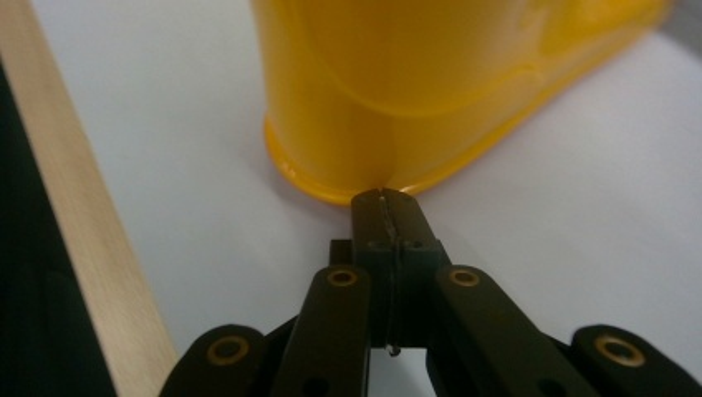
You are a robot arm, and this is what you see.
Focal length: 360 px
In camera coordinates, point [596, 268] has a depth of 12 centimetres.
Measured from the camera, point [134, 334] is 12 centimetres away.
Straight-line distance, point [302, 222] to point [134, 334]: 7 centimetres.
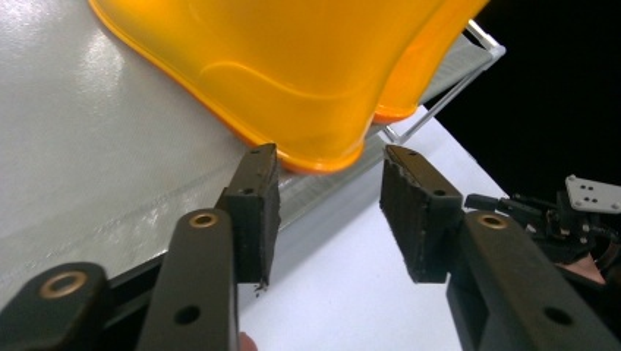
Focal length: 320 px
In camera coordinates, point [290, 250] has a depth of 35 centimetres.
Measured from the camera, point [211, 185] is 16 centimetres away.
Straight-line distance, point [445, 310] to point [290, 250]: 21 centimetres.
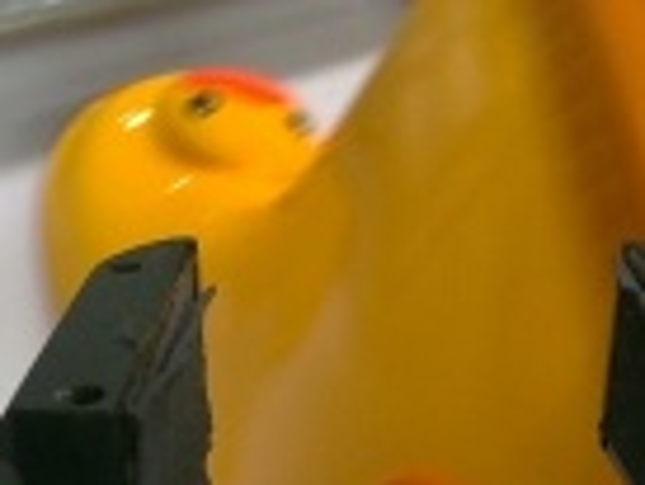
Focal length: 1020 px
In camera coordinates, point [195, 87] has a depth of 30 centimetres.
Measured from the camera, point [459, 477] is 15 centimetres away.
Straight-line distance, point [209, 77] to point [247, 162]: 3 centimetres.
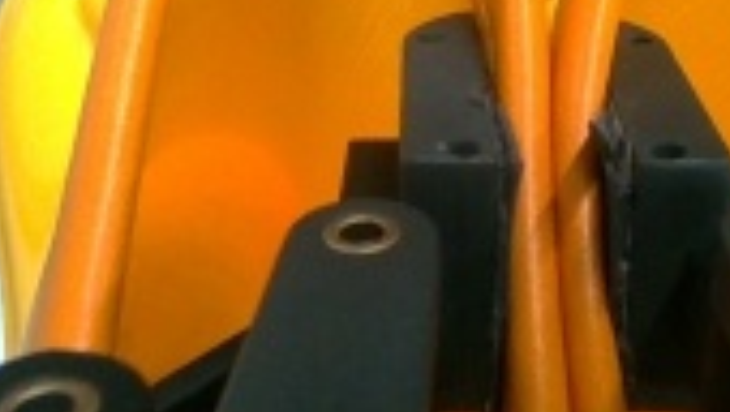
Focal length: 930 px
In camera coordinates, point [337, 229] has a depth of 8 centimetres.
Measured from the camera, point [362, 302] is 7 centimetres away.
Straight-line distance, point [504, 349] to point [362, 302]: 2 centimetres.
